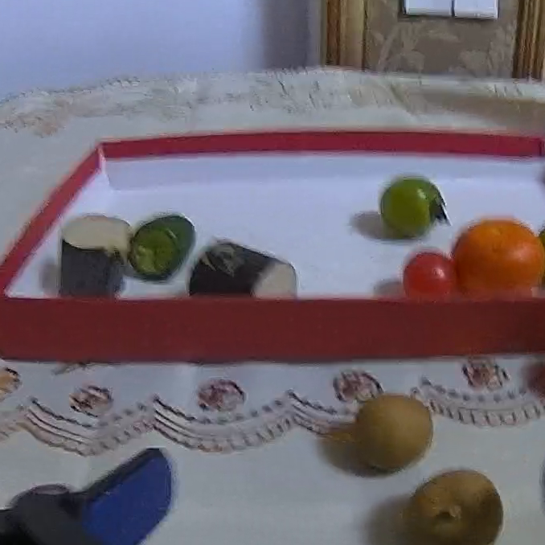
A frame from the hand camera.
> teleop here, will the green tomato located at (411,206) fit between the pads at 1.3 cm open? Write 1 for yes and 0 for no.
0
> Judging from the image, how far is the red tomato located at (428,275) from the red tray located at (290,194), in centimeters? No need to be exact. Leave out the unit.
14
